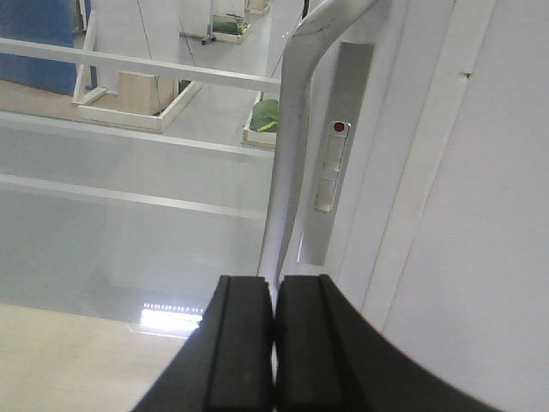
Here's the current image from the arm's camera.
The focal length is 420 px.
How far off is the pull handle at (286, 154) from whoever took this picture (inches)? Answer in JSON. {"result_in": 13.0}
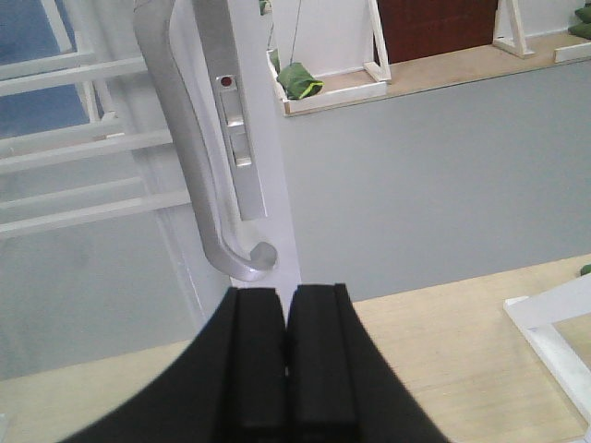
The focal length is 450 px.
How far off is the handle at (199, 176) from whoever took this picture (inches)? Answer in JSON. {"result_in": 14.5}
